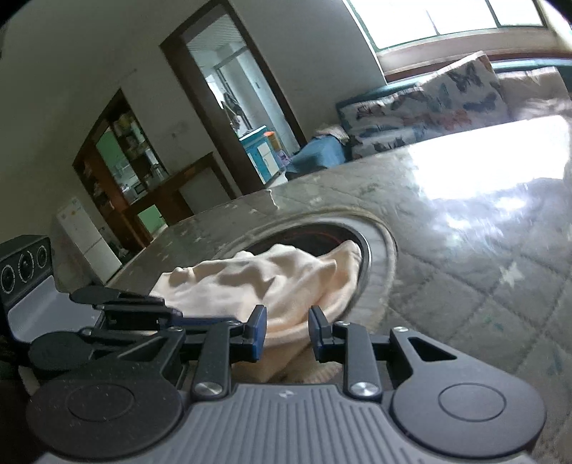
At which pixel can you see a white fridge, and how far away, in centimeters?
(89, 239), 347.4 centimeters

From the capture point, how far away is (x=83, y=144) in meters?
3.043

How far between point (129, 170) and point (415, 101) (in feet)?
16.666

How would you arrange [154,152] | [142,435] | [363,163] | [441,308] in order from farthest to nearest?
1. [154,152]
2. [363,163]
3. [441,308]
4. [142,435]

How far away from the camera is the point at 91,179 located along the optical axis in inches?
148.00

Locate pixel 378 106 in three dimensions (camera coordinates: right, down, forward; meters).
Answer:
(0.595, -0.922, 1.479)

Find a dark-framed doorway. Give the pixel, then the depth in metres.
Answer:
(228, 96), 3.584 metres

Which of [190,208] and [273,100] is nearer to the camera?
[190,208]

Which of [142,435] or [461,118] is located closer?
[142,435]

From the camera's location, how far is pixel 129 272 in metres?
0.663

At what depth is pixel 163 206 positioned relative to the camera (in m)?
2.974

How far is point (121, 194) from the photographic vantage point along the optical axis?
4.068 m

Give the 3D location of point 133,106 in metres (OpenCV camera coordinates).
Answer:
(-1.787, -1.667, 2.421)

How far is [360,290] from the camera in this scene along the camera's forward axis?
9.30 inches

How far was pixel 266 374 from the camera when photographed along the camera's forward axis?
0.176 m

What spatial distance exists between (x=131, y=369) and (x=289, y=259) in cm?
23.3

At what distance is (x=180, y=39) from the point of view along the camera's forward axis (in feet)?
6.138

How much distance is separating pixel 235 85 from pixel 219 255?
14.636 feet

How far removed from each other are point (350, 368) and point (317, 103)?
214.0cm
